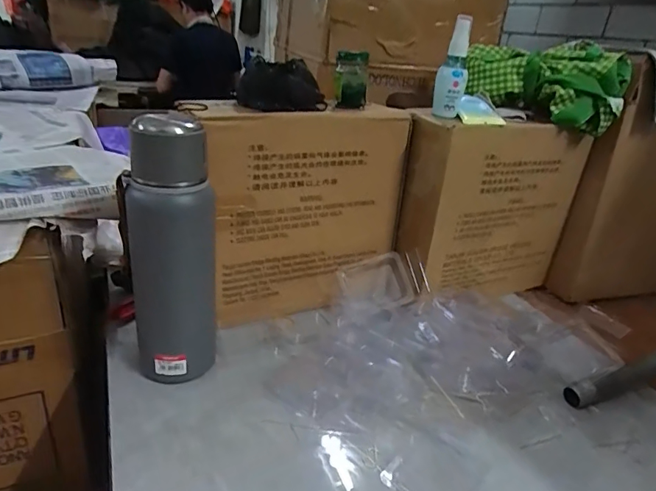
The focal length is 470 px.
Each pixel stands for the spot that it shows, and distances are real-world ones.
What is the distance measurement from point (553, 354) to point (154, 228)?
1.619 feet

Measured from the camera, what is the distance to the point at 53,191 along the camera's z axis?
20.26 inches

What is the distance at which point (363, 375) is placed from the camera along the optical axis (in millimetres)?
531

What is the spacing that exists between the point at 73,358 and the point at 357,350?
1.224ft

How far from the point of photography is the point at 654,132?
69.1cm

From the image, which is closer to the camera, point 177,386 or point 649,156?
point 177,386

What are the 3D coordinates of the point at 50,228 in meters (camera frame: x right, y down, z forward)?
(-0.304, -0.018, 0.512)

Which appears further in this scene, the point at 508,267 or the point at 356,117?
the point at 508,267

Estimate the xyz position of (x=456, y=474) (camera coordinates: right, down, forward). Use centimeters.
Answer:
(11.9, 21.4, 43.6)

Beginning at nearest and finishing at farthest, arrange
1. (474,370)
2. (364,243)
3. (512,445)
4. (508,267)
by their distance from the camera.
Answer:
(512,445), (474,370), (364,243), (508,267)

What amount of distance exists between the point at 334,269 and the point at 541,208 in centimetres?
33.5

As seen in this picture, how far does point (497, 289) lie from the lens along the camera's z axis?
753mm

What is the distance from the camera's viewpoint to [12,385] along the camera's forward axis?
0.59m

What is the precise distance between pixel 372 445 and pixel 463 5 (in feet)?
2.36

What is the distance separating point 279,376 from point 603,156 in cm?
56.3

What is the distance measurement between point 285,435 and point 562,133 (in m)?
0.55

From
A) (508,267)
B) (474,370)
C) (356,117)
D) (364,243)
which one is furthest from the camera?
(508,267)

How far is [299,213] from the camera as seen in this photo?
594 millimetres

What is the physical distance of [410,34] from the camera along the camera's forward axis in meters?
0.80

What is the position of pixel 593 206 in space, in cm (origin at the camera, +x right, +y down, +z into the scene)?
(40.7, -6.1, 71.9)

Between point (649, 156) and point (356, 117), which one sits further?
point (649, 156)

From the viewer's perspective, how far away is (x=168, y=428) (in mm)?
456

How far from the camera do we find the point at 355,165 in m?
0.60
